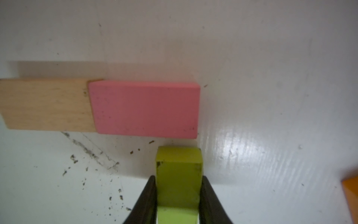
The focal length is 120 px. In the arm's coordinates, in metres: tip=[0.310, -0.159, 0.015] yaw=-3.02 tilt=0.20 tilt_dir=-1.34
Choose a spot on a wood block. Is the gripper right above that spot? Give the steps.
Wood block: pixel (44, 104)
Going straight down, the gripper lands at: (178, 182)
Offset right in the picture ≈ -0.077 m
Offset up in the picture ≈ 0.059 m
Picture right, in the arm's axes = (cos(yaw), sin(yaw)) = (cos(-3.02), sin(-3.02)) = (-0.993, -0.121)
Picture up, in the arm's axes = (-sin(yaw), cos(yaw)) = (0.121, -0.993)
Move = offset right × picture right + offset up × picture up = -0.077 × (-0.993, -0.121) + 0.059 × (0.121, -0.993) = (0.084, -0.049) m
New position = tip + move = (0.310, -0.159) + (0.084, -0.049) = (0.394, -0.208) m
Distance to move = √(0.084² + (-0.049)²) = 0.097 m
Lined up (within 0.02 m)? 0.097 ≥ 0.02, so no
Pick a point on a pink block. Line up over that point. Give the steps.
Pink block: pixel (145, 110)
Going straight down, the gripper lands at: (178, 182)
Offset right in the picture ≈ -0.018 m
Offset up in the picture ≈ 0.057 m
Picture right, in the arm's axes = (cos(yaw), sin(yaw)) = (cos(-3.02), sin(-3.02)) = (-0.993, -0.121)
Picture up, in the arm's axes = (-sin(yaw), cos(yaw)) = (0.121, -0.993)
Move = offset right × picture right + offset up × picture up = -0.018 × (-0.993, -0.121) + 0.057 × (0.121, -0.993) = (0.025, -0.054) m
New position = tip + move = (0.310, -0.159) + (0.025, -0.054) = (0.335, -0.213) m
Distance to move = √(0.025² + (-0.054)²) = 0.060 m
Lined up already (within 0.02 m)? 0.060 ≥ 0.02, so no
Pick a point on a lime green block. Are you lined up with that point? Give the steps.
Lime green block: pixel (179, 165)
Going straight down, the gripper lands at: (178, 182)
Offset right in the picture ≈ 0.000 m
Offset up in the picture ≈ 0.025 m
Picture right, in the arm's axes = (cos(yaw), sin(yaw)) = (cos(-3.02), sin(-3.02)) = (-0.993, -0.121)
Picture up, in the arm's axes = (-sin(yaw), cos(yaw)) = (0.121, -0.993)
Move = offset right × picture right + offset up × picture up = 0.000 × (-0.993, -0.121) + 0.025 × (0.121, -0.993) = (0.003, -0.025) m
New position = tip + move = (0.310, -0.159) + (0.003, -0.025) = (0.313, -0.184) m
Distance to move = √(0.003² + (-0.025)²) = 0.025 m
Lined up (within 0.02 m)? 0.025 ≥ 0.02, so no
